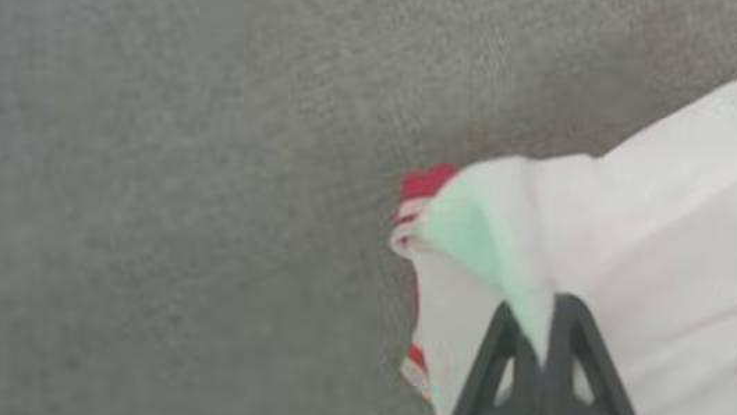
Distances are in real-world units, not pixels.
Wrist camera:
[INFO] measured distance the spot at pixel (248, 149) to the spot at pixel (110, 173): 40 mm.
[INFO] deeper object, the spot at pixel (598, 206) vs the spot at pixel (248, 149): The spot at pixel (248, 149).
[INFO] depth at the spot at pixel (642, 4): 201 mm.
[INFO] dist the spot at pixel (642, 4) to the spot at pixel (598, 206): 96 mm.
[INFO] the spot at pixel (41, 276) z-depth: 221 mm.
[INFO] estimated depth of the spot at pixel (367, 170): 208 mm.
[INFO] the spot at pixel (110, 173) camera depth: 221 mm.
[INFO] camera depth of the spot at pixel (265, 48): 219 mm.
